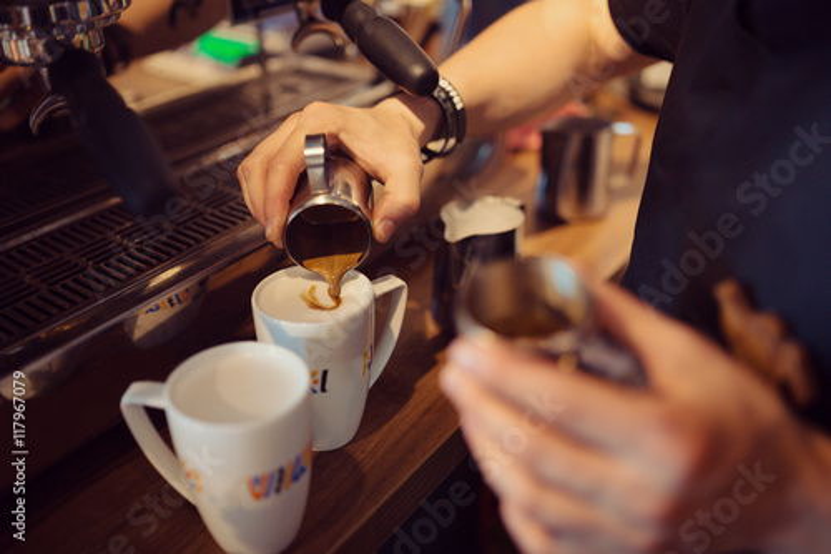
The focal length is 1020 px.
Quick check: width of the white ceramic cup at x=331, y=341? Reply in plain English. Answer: The white ceramic cup at x=331, y=341 measures 10.0 centimeters across.
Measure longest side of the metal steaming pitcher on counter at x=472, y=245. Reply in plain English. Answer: In the real world, the longest dimension of the metal steaming pitcher on counter at x=472, y=245 is about 9.8 centimeters.
